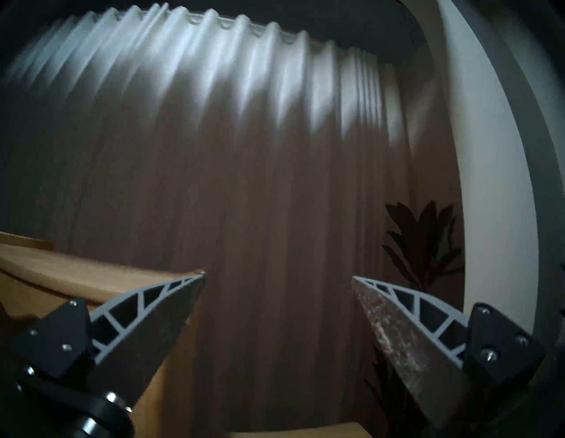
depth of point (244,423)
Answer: 81.2 cm.
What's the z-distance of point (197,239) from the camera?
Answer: 100.9 cm.
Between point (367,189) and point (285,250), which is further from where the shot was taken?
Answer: Point (367,189).
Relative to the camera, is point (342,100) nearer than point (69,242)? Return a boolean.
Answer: False
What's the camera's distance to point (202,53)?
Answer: 123.8 cm.
